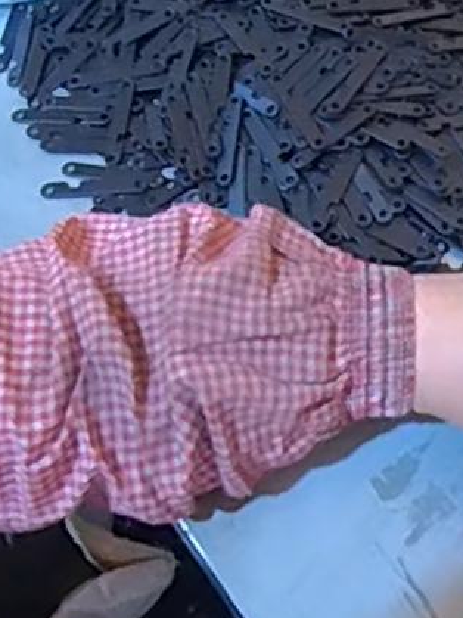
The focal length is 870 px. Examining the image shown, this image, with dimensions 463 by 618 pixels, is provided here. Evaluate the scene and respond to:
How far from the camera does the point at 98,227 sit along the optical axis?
0.37m

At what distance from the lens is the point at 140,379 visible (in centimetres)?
31.5

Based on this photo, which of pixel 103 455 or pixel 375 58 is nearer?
pixel 103 455

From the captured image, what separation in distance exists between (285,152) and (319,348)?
0.14 m

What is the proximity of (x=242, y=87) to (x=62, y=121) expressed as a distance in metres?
0.10

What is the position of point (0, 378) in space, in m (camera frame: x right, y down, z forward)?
(-0.080, 0.023, 0.310)

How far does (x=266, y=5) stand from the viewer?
462 millimetres

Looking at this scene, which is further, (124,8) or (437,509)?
(124,8)

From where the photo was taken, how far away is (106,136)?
1.440 ft

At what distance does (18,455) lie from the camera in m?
0.31

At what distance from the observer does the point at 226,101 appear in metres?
0.44

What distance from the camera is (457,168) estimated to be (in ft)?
1.39

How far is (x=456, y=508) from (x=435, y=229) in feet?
0.43

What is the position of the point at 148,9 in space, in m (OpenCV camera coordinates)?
(-0.046, -0.166, 0.468)

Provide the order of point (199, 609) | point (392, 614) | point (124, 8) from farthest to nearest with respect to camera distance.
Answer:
point (199, 609), point (124, 8), point (392, 614)

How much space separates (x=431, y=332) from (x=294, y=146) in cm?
14.6

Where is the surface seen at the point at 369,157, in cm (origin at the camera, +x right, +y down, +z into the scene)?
(6.8, -7.5, 42.2)

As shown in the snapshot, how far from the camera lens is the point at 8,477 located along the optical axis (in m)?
0.32

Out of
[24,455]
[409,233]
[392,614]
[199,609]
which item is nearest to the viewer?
[24,455]

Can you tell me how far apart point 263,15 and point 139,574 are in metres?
0.37

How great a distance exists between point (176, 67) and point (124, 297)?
172mm

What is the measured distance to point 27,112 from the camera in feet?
1.48

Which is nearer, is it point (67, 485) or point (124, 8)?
point (67, 485)
